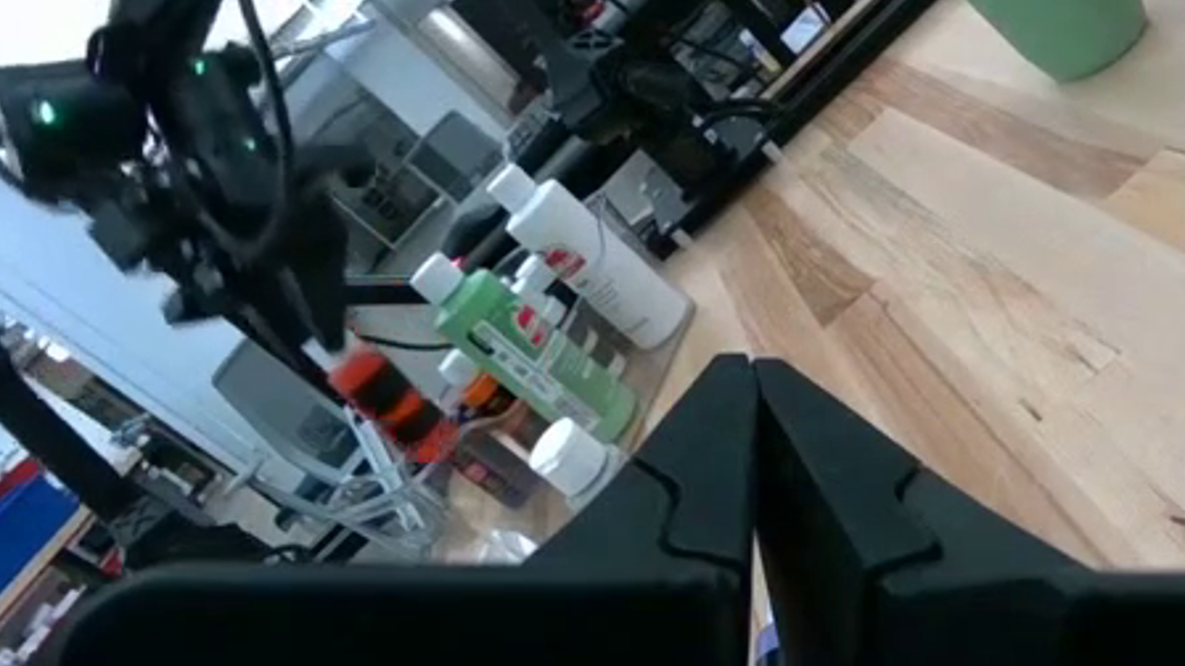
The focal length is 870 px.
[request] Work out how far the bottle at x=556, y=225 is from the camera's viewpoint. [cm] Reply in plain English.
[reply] In this image, the depth of the bottle at x=556, y=225 is roughly 59.0 cm.
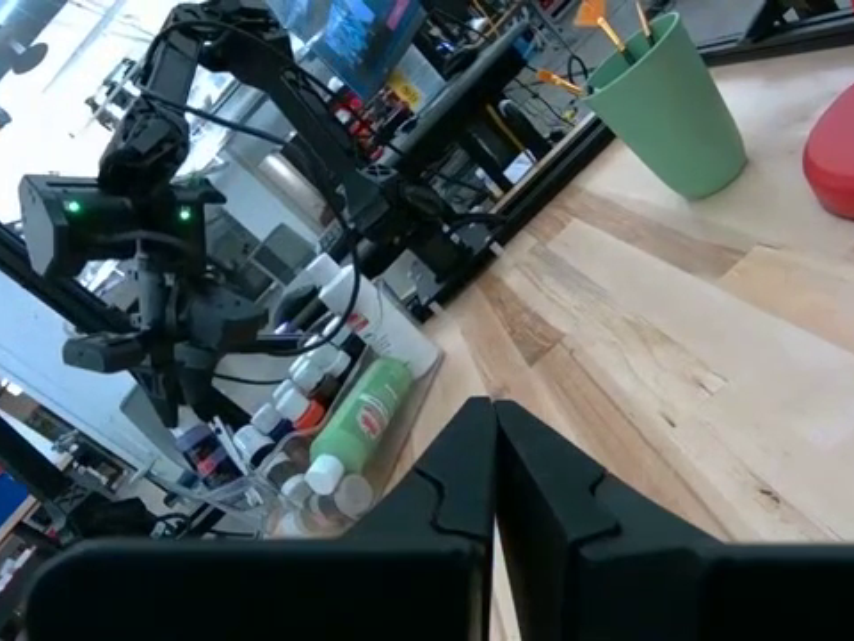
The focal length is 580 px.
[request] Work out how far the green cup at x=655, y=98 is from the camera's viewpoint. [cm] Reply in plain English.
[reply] In this image, the depth of the green cup at x=655, y=98 is roughly 40.7 cm.
